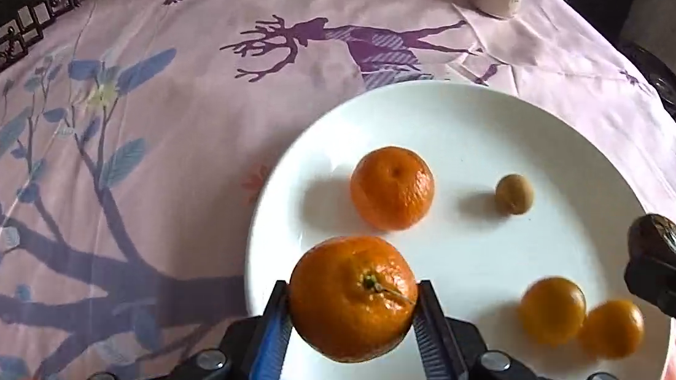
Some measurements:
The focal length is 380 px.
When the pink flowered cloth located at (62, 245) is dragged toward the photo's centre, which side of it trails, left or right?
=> left
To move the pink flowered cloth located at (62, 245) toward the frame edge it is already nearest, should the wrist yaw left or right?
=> right
